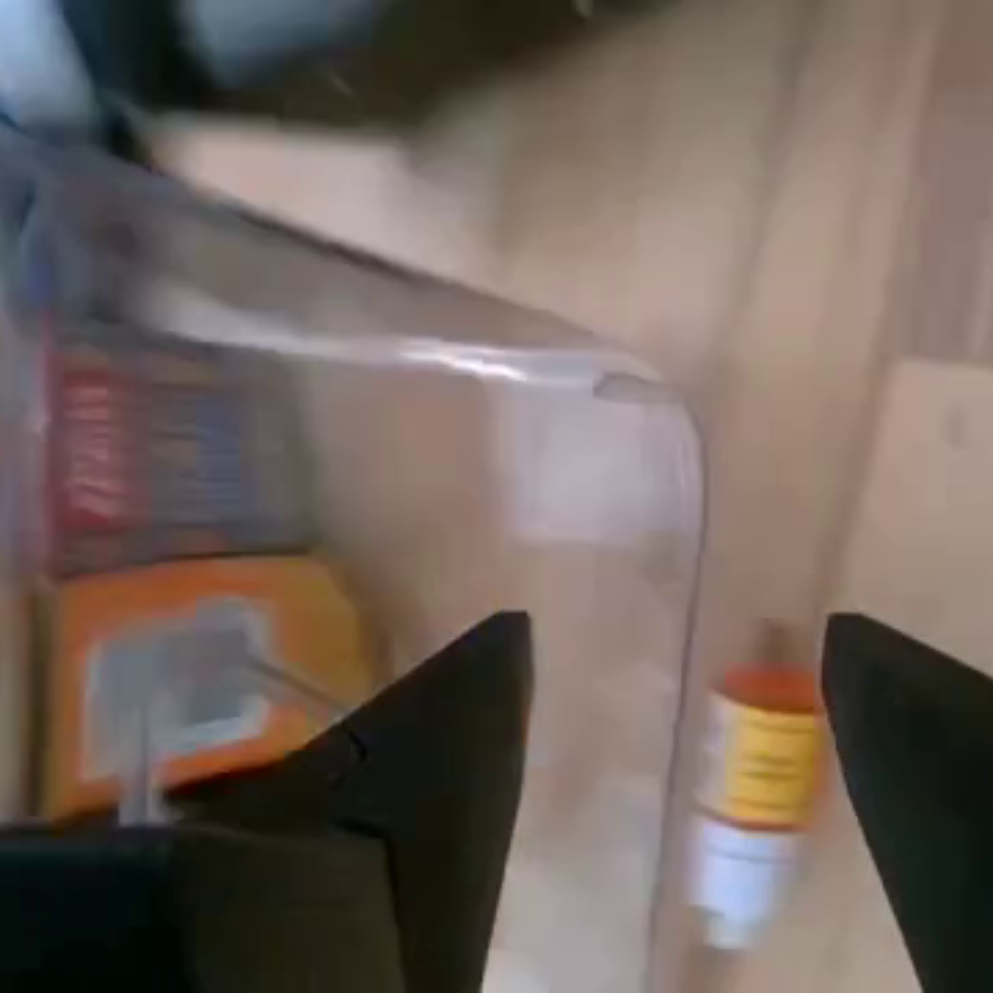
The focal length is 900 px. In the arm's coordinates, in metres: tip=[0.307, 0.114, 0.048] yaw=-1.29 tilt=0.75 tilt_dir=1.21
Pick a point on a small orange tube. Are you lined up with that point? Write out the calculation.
Small orange tube: at (757, 787)
Going straight down, the gripper lands at: (850, 633)
Gap right in the picture ≈ -0.011 m
Gap up in the picture ≈ -0.025 m
Picture right, in the arm's axes = (cos(yaw), sin(yaw)) = (cos(-1.29), sin(-1.29)) = (0.277, -0.961)
Picture up, in the arm's axes = (-sin(yaw), cos(yaw)) = (0.961, 0.277)
Move = gap right × picture right + gap up × picture up = -0.011 × (0.277, -0.961) + (-0.025) × (0.961, 0.277) = (-0.027, 0.004) m
Goal = tip + move = (0.307, 0.114) + (-0.027, 0.004) = (0.280, 0.118) m
Distance to move = √((-0.027)² + 0.004²) = 0.027 m
Lined up (within 0.02 m)? 0.027 ≥ 0.02, so no
